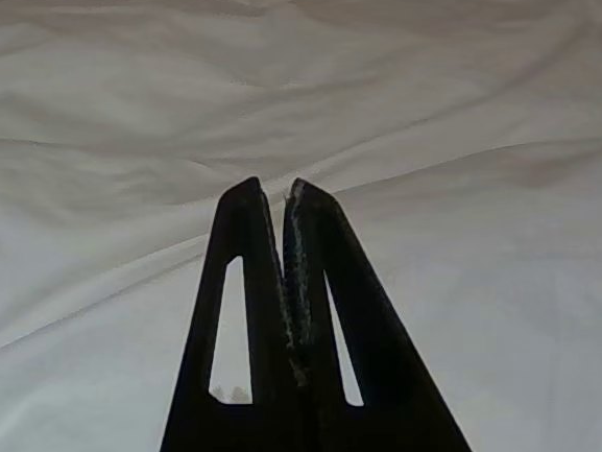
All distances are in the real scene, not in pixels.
point 244,166 / point 196,142 distance:
2.3 inches.
range to point 244,166:
17.3 inches.
point 480,135 vs point 341,51 closest:
Point 480,135.
closer to camera (point 196,31 vs point 196,142):
Point 196,142.
depth at point 348,101:
19.9 inches.
measured depth of point 193,119:
19.6 inches.
